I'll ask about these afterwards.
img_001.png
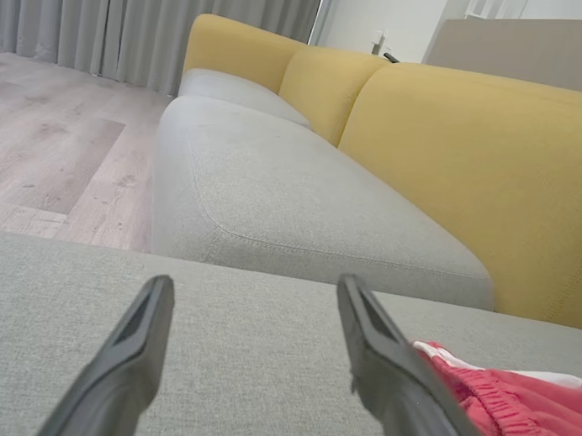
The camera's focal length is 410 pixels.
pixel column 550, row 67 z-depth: 124 centimeters
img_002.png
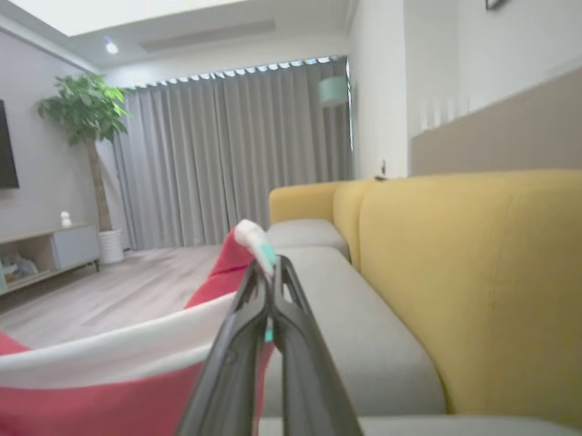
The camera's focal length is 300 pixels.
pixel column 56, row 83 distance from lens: 282 centimeters
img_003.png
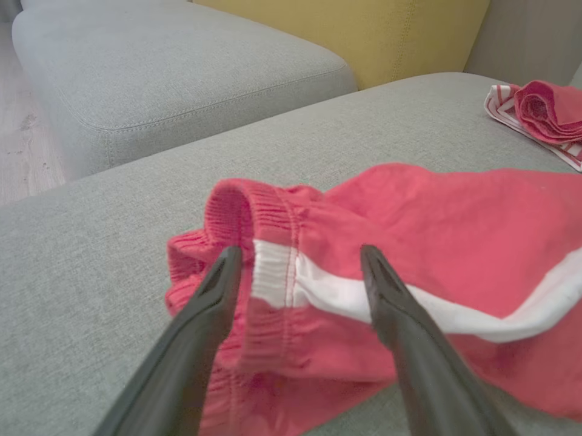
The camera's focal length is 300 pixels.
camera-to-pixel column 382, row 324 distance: 8 centimeters
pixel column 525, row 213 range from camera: 15 centimeters
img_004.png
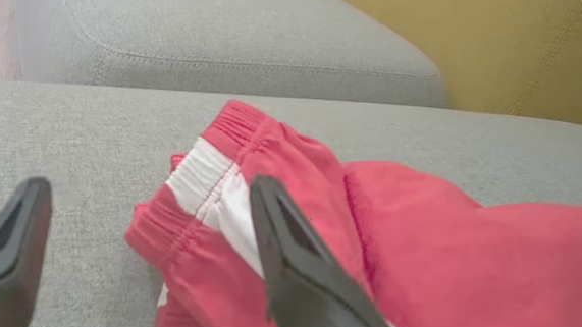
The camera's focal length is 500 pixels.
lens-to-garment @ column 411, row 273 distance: 18 centimeters
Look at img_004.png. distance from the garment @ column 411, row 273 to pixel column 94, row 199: 14 centimeters
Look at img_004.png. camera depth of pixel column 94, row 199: 23 centimeters
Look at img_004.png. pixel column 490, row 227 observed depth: 19 centimeters
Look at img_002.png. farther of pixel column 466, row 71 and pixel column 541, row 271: Pixel column 466, row 71
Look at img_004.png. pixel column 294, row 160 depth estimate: 17 centimeters
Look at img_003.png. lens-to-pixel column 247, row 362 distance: 10 centimeters
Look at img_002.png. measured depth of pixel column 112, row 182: 352 centimeters
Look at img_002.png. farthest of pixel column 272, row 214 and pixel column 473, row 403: Pixel column 272, row 214
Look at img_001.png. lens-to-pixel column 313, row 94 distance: 207 centimeters
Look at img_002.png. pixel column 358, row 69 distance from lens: 295 centimeters
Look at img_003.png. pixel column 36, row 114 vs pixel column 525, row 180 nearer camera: Pixel column 525, row 180
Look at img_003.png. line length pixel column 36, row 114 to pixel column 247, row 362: 153 centimeters
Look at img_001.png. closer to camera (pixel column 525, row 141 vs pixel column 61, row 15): Pixel column 525, row 141
